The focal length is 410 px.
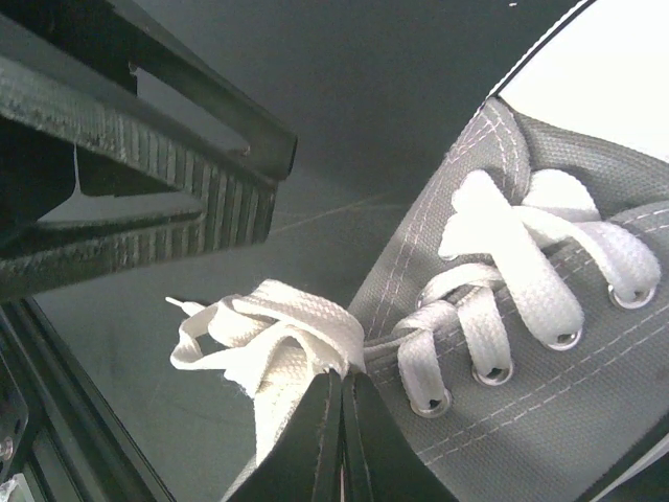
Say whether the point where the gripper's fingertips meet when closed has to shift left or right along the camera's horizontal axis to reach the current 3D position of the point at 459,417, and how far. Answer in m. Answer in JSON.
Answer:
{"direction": "right", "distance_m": 0.027}

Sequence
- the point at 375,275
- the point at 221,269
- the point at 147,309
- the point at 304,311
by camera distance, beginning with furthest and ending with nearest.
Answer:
the point at 147,309
the point at 221,269
the point at 375,275
the point at 304,311

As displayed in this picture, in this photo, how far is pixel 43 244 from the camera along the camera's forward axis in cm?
9.0

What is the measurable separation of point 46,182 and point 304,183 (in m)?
0.105

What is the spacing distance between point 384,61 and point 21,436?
0.341m

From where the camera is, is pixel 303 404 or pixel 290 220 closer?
pixel 303 404

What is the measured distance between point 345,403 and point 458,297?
36 millimetres

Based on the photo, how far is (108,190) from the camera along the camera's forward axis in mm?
144

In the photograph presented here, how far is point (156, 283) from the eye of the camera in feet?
0.818

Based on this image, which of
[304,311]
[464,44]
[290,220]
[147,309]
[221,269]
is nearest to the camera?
[304,311]

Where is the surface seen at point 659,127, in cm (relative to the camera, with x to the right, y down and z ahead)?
(7.1, -2.7, 8.8)

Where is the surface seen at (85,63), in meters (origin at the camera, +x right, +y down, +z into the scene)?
(-0.074, -0.057, 0.122)

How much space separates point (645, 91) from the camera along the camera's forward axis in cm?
9.1

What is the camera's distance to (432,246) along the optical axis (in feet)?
0.365

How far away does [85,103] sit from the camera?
2.89 inches

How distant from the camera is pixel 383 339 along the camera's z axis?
9.8 cm

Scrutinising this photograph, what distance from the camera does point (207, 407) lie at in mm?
207

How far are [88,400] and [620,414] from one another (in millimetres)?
296

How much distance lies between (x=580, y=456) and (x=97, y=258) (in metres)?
0.118

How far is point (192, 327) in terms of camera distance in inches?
6.26

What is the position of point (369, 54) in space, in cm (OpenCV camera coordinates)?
(1.8, -9.2, 18.9)

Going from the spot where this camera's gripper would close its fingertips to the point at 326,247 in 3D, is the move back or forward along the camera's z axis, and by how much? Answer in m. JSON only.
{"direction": "forward", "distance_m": 0.088}

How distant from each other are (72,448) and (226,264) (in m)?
0.173

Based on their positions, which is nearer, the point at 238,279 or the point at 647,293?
the point at 647,293

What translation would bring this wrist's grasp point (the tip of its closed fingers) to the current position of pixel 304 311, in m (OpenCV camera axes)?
(-0.009, -0.019, 0.004)

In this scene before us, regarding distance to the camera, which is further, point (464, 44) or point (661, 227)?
point (464, 44)

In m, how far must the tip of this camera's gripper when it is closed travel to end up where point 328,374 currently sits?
0.012
